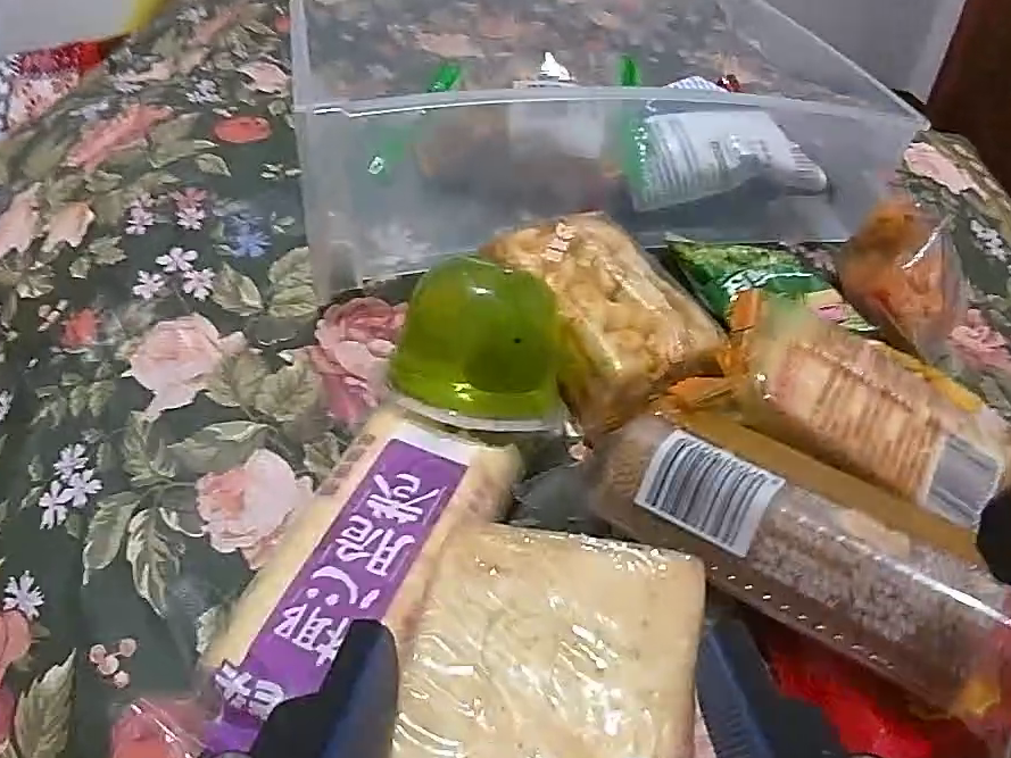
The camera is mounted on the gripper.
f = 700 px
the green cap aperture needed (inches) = 2
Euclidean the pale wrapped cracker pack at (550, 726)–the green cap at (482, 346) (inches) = 4
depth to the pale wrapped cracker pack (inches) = 5
